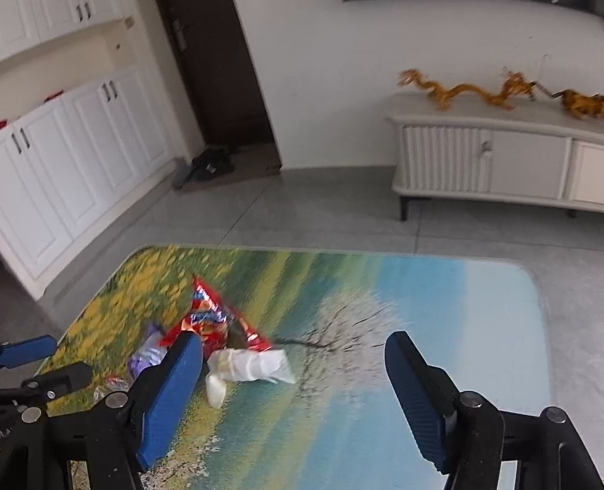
Between the spot at pixel (362, 224) and the spot at pixel (231, 380), which is at greater depth?
Answer: the spot at pixel (362, 224)
From this vantage point, how far off is the spot at pixel (367, 332)?
Answer: 275mm
Range to the spot at pixel (106, 405)?
Answer: 66mm
Camera distance of the spot at pixel (144, 178)?
Answer: 2072mm
Tell me the distance from the camera to the spot at pixel (421, 95).
Answer: 1058mm
